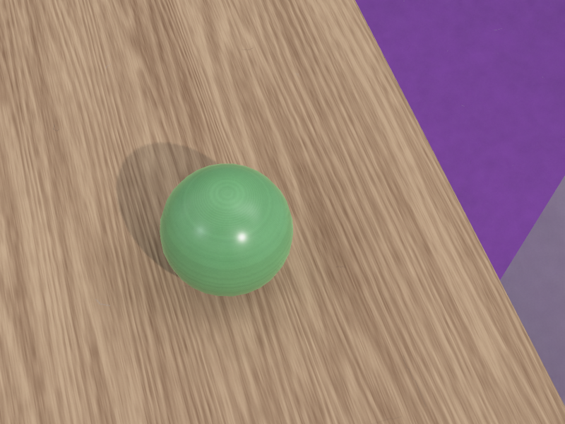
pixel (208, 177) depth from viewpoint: 33.2 centimetres
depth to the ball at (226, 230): 32.0 centimetres
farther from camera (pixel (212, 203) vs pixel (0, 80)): pixel (0, 80)
